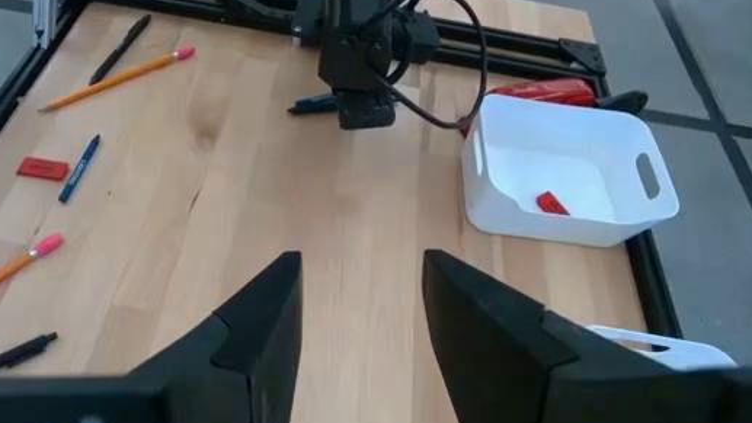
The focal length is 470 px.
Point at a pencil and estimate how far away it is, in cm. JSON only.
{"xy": [45, 246], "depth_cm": 44.9}
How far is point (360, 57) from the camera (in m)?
0.38
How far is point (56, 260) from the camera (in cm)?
44.9
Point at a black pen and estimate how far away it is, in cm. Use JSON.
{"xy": [140, 25], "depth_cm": 63.5}
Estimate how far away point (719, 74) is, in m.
2.19
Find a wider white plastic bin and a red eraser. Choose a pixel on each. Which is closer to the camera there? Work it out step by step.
Wider white plastic bin: at (573, 151), depth ≈ 58.4 cm
Red eraser: at (40, 167), depth ≈ 49.8 cm
Comparison: 49.8 < 58.4
Closer to the camera: red eraser
